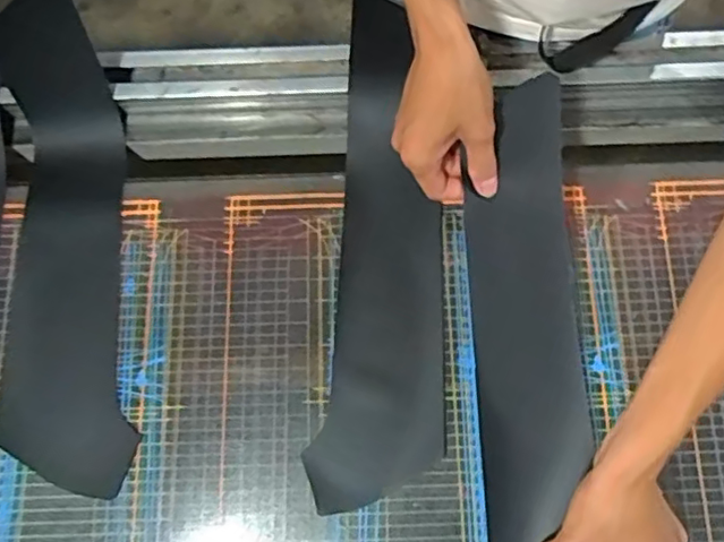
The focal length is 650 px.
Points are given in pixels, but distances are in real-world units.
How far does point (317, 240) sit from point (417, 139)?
0.483 feet

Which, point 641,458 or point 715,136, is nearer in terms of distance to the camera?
point 641,458

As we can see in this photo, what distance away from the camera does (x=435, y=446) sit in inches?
20.98

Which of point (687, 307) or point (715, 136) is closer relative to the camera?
point (687, 307)

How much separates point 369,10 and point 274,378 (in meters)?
0.350

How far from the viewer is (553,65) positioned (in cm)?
56.2

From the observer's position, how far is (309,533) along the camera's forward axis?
0.521 meters

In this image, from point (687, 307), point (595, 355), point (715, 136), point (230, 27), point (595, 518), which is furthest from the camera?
point (230, 27)

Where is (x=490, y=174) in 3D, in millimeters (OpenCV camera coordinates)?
(103, -77, 515)

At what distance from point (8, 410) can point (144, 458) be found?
0.412 feet

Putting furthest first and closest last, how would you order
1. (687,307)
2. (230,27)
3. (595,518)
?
(230,27) → (595,518) → (687,307)

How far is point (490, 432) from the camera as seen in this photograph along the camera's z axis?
0.517m

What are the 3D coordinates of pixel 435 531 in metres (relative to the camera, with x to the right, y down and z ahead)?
(0.059, 0.208, 0.519)

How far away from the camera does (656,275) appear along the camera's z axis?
1.844ft

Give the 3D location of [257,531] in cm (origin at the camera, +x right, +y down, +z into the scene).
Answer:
(-8.3, 20.8, 52.1)

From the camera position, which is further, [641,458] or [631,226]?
[631,226]

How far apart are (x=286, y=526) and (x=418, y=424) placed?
0.133 m

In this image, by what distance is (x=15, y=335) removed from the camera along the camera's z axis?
0.566 meters

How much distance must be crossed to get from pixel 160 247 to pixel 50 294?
0.103m

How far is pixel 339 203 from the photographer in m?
0.589

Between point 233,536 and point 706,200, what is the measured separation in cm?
49.6

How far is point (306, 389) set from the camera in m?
0.550

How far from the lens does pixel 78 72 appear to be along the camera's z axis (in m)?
0.572
